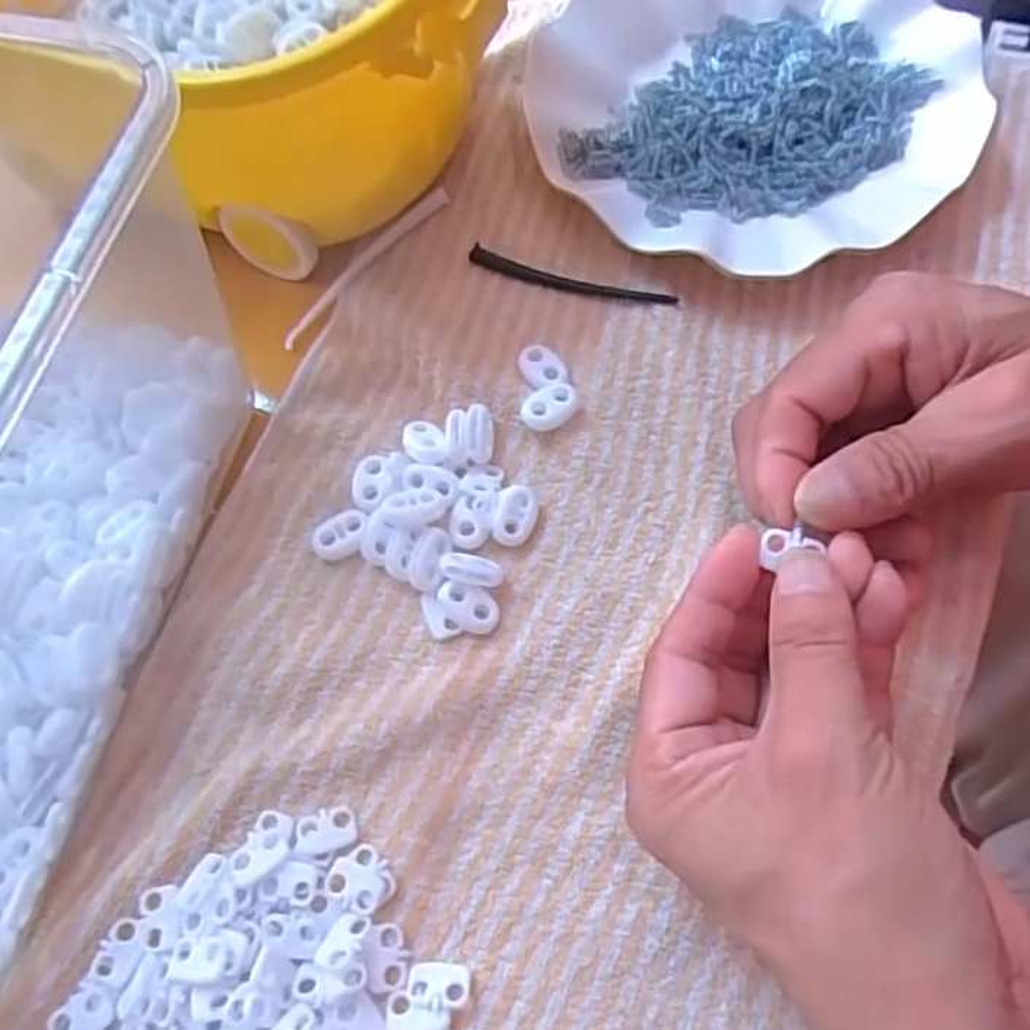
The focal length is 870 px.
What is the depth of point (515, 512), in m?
0.305
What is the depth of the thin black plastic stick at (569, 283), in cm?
34.9
